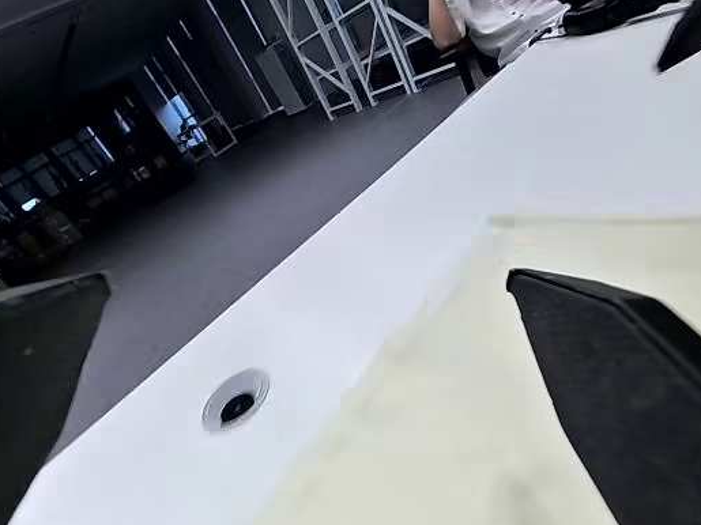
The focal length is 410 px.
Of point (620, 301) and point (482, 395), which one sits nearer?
point (620, 301)

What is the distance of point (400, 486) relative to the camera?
0.21 meters

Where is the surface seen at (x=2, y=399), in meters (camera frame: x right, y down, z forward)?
(-0.051, 0.020, 0.059)

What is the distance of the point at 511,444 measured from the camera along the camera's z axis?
200 mm

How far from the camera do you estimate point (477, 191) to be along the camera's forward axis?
453 millimetres

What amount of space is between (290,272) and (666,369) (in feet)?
1.51

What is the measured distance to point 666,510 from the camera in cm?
5.3

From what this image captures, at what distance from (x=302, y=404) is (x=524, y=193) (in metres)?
0.28

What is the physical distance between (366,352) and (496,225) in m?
0.17

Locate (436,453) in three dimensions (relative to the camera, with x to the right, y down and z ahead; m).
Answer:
(0.045, 0.100, 0.214)

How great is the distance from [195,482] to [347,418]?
0.377 ft

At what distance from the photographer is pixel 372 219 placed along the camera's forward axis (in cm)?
52.3

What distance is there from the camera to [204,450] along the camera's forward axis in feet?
0.97

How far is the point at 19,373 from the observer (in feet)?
0.21

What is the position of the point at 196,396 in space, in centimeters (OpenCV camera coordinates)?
(-13.8, 12.0, 36.3)

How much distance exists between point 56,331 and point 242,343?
0.34 meters

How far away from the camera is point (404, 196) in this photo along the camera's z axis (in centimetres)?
53.7

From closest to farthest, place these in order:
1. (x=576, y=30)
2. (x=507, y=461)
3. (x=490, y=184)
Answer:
1. (x=507, y=461)
2. (x=490, y=184)
3. (x=576, y=30)

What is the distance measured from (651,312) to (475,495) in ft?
0.52

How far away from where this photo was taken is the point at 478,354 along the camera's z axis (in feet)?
0.85

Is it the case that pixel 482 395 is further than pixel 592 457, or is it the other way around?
pixel 482 395

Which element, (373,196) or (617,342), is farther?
(373,196)

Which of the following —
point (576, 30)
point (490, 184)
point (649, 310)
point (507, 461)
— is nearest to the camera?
point (649, 310)
